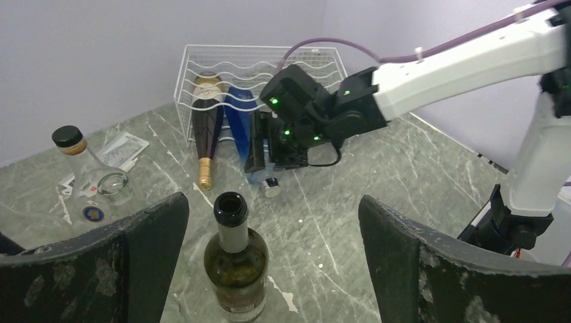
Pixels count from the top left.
Measure the sideways offset of the wine bottle at (236, 258) from the jaws. Answer in meters. A rough figure will do.

Left by 0.04 m.

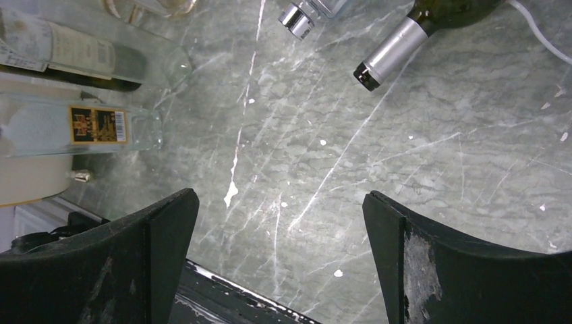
Measure the sideways offset of the silver cap at (297, 21) from the jaws. Answer in meters. A rough figure will do.

Right by 0.01 m.

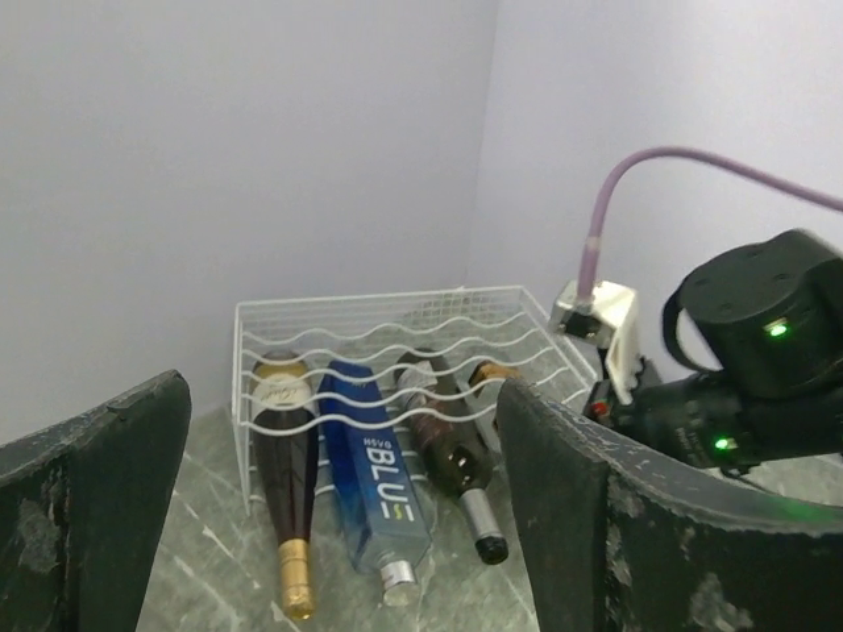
Measure the sideways offset of the gold cap at (298, 602) from the jaws. Answer in meters. A rough figure will do.

Left by 0.05 m.

